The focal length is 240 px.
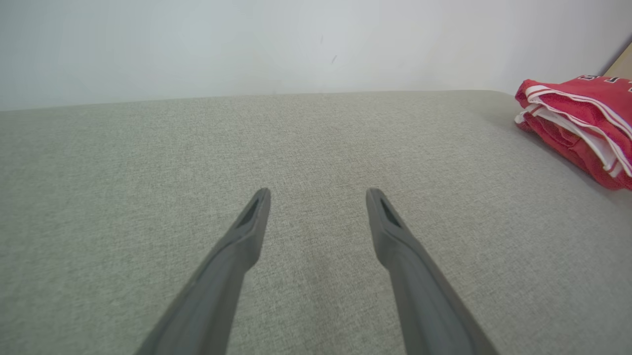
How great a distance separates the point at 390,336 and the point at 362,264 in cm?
3.9

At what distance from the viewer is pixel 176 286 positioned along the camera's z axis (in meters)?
0.121

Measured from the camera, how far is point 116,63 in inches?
13.81

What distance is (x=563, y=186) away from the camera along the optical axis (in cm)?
25.3

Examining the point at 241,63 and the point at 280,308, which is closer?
the point at 280,308

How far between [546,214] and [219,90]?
483 mm

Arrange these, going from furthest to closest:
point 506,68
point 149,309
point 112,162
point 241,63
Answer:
point 506,68
point 241,63
point 112,162
point 149,309

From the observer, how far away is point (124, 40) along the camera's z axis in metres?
0.337

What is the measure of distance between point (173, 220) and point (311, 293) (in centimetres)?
9.5

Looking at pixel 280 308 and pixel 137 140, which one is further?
pixel 137 140

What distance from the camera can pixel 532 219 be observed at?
0.205 m

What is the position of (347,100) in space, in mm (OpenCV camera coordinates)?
(50, -101, 347)

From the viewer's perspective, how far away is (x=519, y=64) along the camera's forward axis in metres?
0.718

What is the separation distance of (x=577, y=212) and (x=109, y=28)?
60.5 cm

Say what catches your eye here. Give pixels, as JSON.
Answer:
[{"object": "garment", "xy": [582, 113]}]

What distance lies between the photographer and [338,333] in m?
0.118

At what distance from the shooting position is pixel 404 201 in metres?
0.193

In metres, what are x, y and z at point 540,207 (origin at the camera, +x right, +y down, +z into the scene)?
(0.214, 0.035, 0.218)
